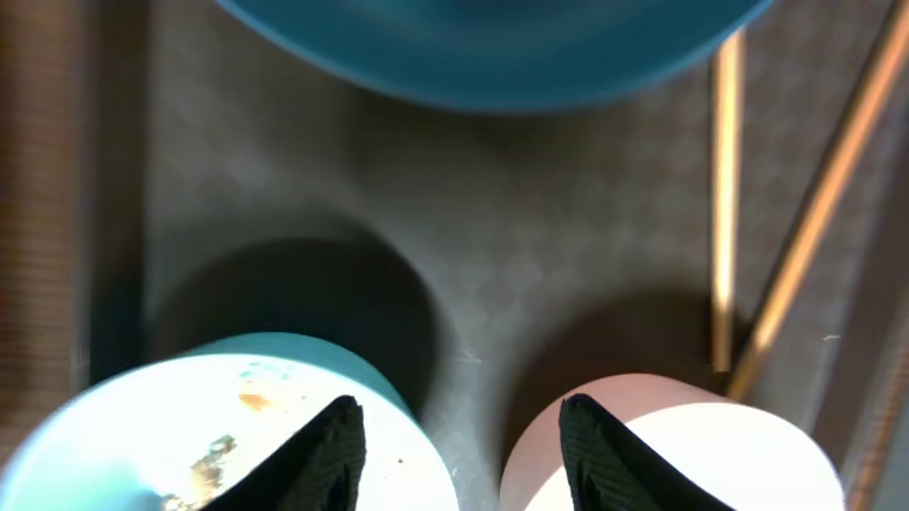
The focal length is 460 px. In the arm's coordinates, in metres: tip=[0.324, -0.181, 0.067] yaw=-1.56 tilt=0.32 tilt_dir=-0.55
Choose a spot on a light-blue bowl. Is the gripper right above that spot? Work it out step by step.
Light-blue bowl: at (477, 56)
Going straight down, the gripper lands at: (419, 311)
Offset right in the image ~ 0.016 m
Offset up in the image ~ 0.084 m
Image right, in the arm's axes = (cos(yaw), sin(yaw)) = (cos(-1.56), sin(-1.56)) = (0.011, -1.000)
Image up, in the arm's axes = (-sin(yaw), cos(yaw)) = (1.000, 0.011)
Move = offset right * image right + offset up * image up = 0.016 * (0.011, -1.000) + 0.084 * (1.000, 0.011) = (0.084, -0.015) m
Goal = tip + move = (0.324, -0.181) + (0.084, -0.015) = (0.408, -0.196) m
Length of the move = sqrt(0.084**2 + (-0.015)**2) = 0.085 m
Lined up (within 0.02 m)? 0.085 >= 0.02, so no
